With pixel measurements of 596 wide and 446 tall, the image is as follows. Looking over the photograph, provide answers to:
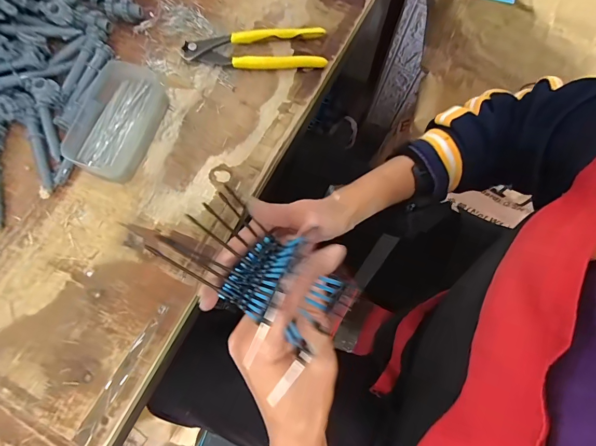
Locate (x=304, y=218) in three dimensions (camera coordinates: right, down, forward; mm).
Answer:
(5, -4, 293)

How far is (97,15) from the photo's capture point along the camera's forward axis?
1.340 ft

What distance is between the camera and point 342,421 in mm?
413

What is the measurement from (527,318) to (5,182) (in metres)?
0.488

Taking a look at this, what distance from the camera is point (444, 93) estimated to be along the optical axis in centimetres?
70.4

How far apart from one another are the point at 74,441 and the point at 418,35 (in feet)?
3.254

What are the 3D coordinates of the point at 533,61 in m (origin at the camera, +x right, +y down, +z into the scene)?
(0.321, -0.219, 0.476)

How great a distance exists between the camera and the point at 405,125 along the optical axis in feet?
2.718

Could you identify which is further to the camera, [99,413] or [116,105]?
[116,105]

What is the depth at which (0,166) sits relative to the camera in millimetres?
370

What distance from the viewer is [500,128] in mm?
347

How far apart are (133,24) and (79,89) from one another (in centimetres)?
10.7

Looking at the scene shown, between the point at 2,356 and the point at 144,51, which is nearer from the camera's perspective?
the point at 2,356

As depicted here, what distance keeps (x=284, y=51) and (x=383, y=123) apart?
3.077ft

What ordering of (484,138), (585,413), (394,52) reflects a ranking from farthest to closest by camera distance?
(394,52) → (484,138) → (585,413)

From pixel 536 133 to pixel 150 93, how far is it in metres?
0.390

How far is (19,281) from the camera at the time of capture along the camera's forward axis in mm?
342

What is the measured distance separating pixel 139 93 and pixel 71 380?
29.3 cm

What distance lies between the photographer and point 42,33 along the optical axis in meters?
0.402

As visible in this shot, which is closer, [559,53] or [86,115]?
[86,115]

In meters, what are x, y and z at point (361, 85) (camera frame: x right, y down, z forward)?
(0.201, -0.439, 1.113)

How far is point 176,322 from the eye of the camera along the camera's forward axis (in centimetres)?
33.4

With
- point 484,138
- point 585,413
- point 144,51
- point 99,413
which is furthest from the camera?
point 144,51
